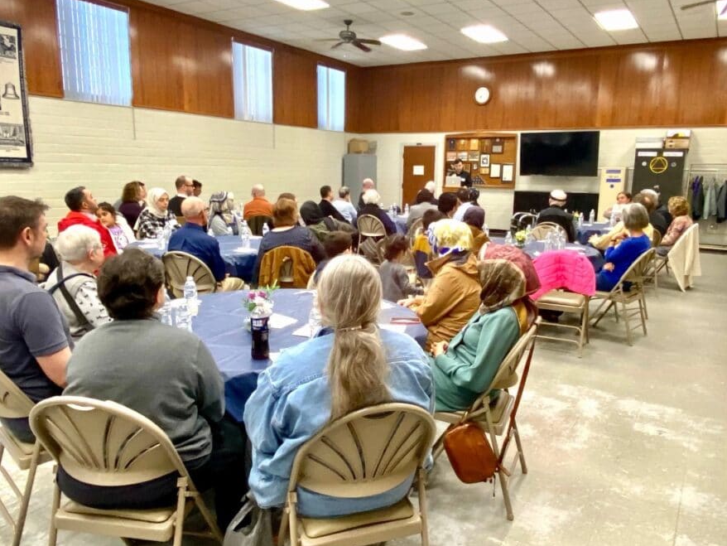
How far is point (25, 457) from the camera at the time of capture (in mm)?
1987

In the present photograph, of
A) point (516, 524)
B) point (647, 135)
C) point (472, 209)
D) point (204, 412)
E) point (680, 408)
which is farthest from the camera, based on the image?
point (647, 135)

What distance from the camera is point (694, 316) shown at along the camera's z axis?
5.60 m

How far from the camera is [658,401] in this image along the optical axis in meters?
3.56

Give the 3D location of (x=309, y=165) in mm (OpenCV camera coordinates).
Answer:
(-1199, -2394, 12113)

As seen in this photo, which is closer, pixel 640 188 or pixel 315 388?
pixel 315 388

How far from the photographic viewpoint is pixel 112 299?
168cm

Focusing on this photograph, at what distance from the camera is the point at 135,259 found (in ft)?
5.62

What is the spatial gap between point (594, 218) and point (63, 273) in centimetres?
851

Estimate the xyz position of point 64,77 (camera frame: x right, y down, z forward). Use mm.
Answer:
(-4107, -2693, 7637)

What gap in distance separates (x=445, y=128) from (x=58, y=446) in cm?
1193

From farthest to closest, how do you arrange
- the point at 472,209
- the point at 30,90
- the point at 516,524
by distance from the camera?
the point at 30,90
the point at 472,209
the point at 516,524

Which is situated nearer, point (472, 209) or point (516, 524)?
point (516, 524)

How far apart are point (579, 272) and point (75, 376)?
3855 mm

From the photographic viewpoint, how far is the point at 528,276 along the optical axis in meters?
2.48

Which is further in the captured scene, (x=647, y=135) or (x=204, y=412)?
(x=647, y=135)

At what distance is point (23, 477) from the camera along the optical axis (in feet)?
8.87

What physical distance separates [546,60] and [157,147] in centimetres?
790

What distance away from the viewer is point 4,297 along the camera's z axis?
1965 mm

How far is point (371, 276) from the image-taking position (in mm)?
1573

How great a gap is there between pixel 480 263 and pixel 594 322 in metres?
3.24

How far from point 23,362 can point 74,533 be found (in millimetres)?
792

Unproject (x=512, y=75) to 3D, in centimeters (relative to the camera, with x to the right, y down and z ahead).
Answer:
(324, -426, 1162)
